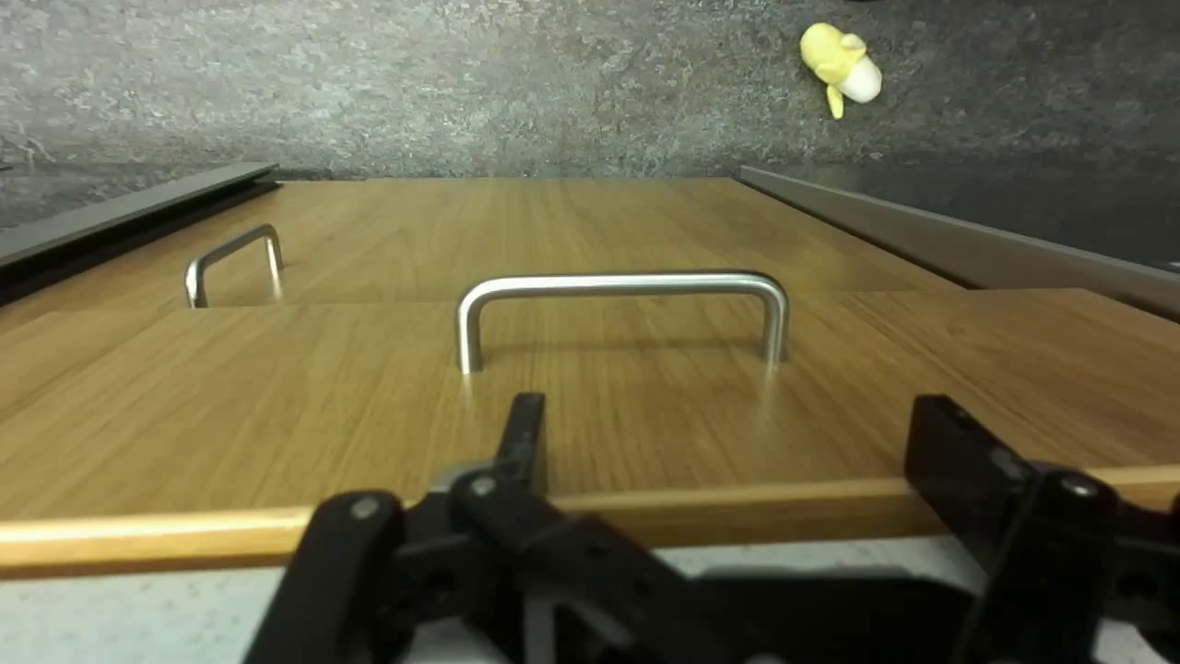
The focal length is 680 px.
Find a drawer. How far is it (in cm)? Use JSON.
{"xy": [645, 415], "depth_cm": 18.9}
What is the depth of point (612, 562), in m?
0.089
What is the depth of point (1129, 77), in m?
0.938
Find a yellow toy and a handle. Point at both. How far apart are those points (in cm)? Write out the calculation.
Yellow toy: pixel (842, 64), depth ≈ 85.8 cm
Handle: pixel (230, 247), depth ≈ 35.0 cm
Difference across the image ≈ 58.5 cm
Depth difference = 85.8 - 35.0 = 50.8 cm
Total distance = √(difference across the image² + depth difference²) = √(58.5² + 50.8²) = 77.5 cm
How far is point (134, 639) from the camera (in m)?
0.122
